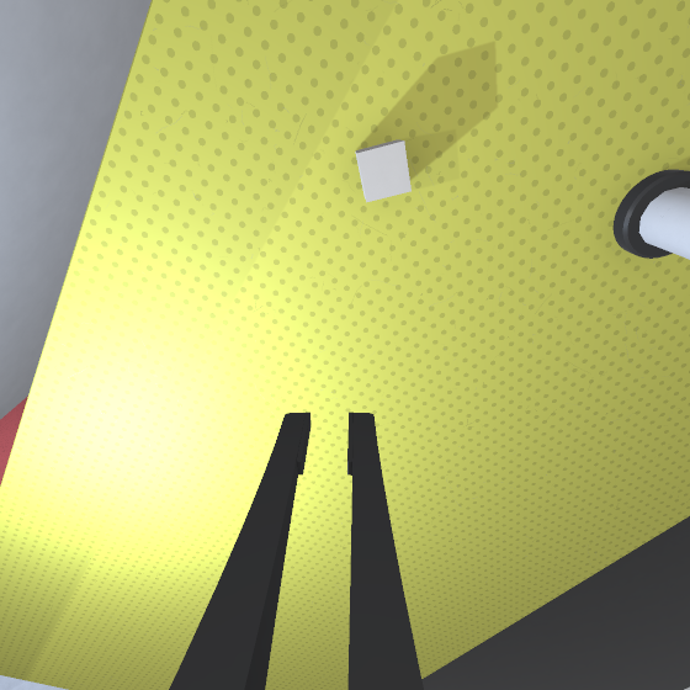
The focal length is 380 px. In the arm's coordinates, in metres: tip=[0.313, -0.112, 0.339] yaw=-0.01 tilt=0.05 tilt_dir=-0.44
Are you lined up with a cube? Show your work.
Cube: pixel (383, 170)
Where the gripper would land: (336, 218)
Error right in the picture ≈ 0.046 m
Error up in the picture ≈ 0.050 m
Picture right, in the arm's axes = (cos(yaw), sin(yaw)) = (cos(-0.01), sin(-0.01)) = (1.000, -0.010)
Picture up, in the arm's axes = (-sin(yaw), cos(yaw)) = (0.010, 1.000)
Move = error right × picture right + error up × picture up = 0.046 × (1.000, -0.010) + 0.050 × (0.010, 1.000) = (0.046, 0.050) m
Goal = tip + move = (0.313, -0.112) + (0.046, 0.050) = (0.359, -0.062) m
Distance to move = √(0.046² + 0.050²) = 0.068 m
Lined up (within 0.02 m)? 0.068 ≥ 0.02, so no
